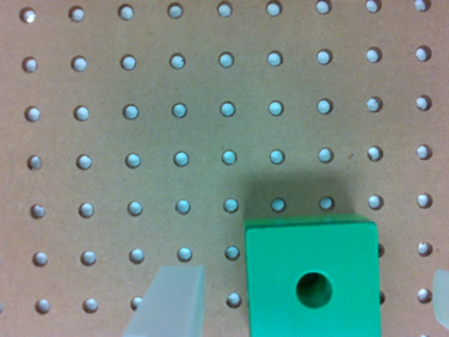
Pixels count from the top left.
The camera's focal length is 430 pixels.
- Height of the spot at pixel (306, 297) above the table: 0.021 m
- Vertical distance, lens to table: 0.225 m
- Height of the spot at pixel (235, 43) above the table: 0.000 m
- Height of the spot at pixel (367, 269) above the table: 0.031 m
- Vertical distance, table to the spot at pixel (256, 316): 0.031 m
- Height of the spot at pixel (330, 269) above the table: 0.031 m
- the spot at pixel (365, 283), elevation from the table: 0.031 m
